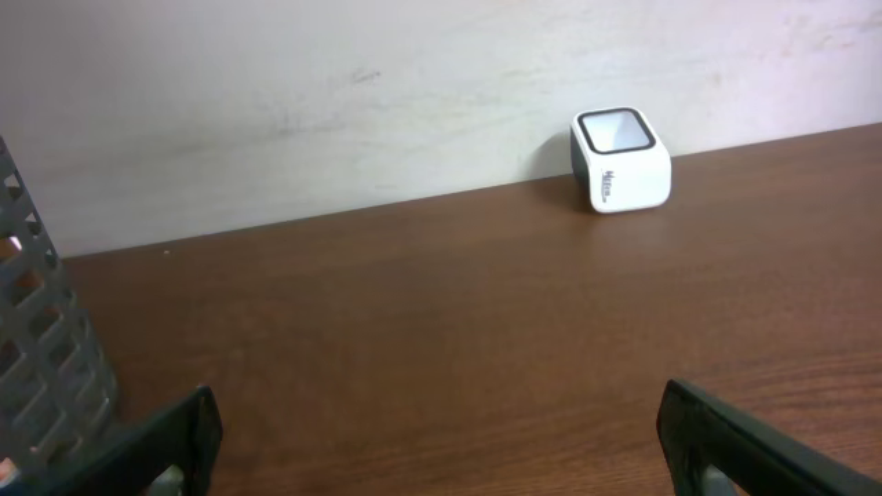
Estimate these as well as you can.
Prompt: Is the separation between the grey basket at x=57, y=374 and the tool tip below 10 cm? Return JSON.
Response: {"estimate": false}

